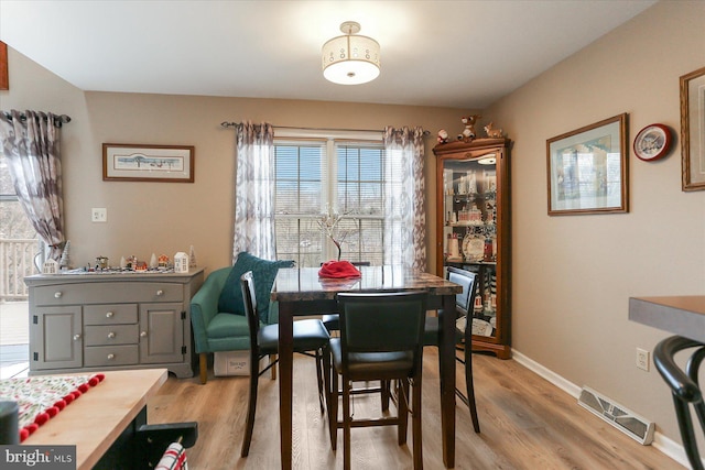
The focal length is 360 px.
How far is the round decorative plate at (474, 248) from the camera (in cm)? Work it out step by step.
Edges: (473, 234), (473, 261)
Physical size: about 27.0 cm
Apparent size = 261 - 234 = 27 px
Distance = focal length * physical size / apparent size = 360 * 27.0 / 27 = 360.0 cm
